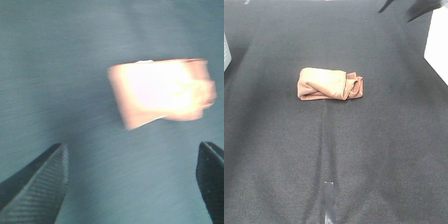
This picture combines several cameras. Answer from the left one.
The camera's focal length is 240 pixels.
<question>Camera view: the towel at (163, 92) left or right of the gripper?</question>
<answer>right</answer>
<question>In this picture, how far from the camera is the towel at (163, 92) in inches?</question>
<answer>17.9 inches</answer>
